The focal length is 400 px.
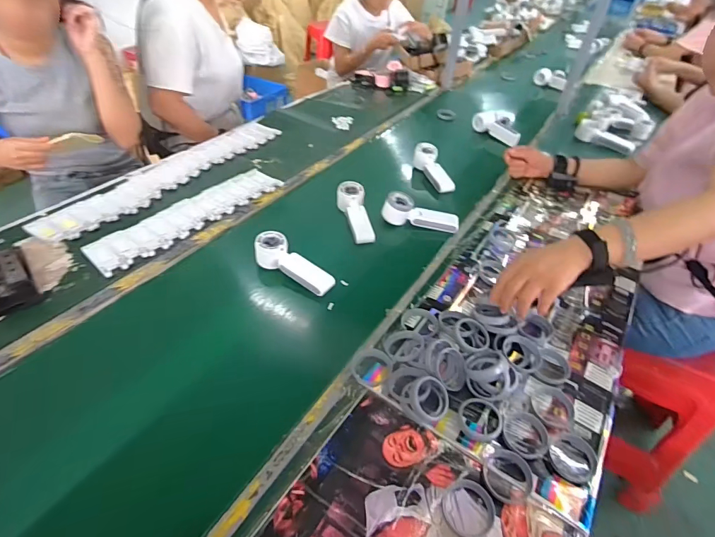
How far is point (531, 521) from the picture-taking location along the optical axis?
0.458 m

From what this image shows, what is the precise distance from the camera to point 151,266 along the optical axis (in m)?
0.744

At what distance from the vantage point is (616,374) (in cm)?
60.8

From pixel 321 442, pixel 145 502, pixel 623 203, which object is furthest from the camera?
pixel 623 203

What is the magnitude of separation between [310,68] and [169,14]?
1396 millimetres

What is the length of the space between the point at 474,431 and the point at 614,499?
36.66 inches

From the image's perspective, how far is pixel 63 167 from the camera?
42.17 inches

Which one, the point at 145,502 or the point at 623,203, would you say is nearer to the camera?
the point at 145,502

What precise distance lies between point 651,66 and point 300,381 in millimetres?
1752

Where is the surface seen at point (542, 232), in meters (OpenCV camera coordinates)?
(0.399, -0.079, 0.860)

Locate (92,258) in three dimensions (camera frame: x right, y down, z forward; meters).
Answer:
(-0.487, -0.019, 0.731)

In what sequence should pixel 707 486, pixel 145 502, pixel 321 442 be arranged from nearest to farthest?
pixel 321 442, pixel 145 502, pixel 707 486

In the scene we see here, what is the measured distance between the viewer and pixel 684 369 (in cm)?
89.9

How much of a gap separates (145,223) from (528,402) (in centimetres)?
78.2

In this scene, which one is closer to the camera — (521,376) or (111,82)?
(521,376)

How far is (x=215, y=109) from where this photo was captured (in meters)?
1.257

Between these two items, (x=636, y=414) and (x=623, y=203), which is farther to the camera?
(x=636, y=414)

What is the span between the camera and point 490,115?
123.2 cm

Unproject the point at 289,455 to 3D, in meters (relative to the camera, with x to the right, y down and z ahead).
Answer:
(-0.086, 0.236, 0.504)

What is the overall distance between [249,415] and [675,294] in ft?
2.846

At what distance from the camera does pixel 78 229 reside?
78.8 cm

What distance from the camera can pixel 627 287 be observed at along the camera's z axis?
0.753 m

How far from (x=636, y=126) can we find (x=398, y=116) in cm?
75.2
